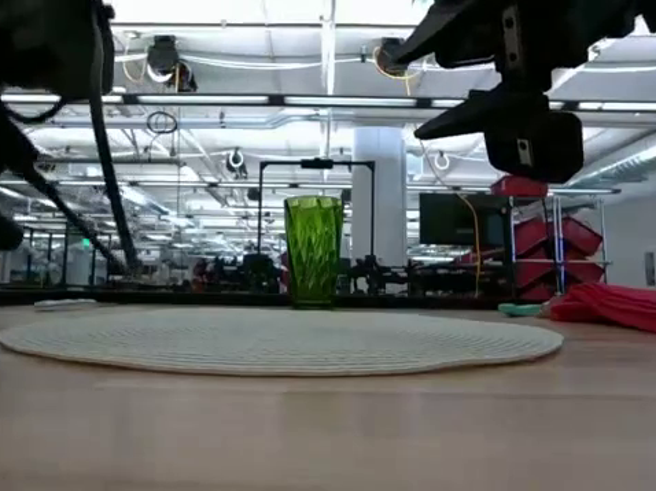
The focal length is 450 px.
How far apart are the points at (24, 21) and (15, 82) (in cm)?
4.7
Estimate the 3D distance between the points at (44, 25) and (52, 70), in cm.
2.7
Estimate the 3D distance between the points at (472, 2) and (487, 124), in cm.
6.5
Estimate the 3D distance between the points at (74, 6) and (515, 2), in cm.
25.9
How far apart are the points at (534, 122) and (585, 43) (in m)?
0.051
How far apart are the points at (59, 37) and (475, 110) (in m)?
0.252
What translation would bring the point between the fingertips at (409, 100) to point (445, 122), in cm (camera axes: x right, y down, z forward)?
2.2, 1.0, 0.8
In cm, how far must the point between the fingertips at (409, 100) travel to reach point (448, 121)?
2.7
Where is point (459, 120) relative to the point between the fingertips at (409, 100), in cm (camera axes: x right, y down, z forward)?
2.9, 0.9, 0.6
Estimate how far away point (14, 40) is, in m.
0.272
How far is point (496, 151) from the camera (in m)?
0.328
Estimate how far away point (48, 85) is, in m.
0.298
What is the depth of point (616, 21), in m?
0.266
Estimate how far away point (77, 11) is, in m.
0.284
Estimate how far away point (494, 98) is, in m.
0.273
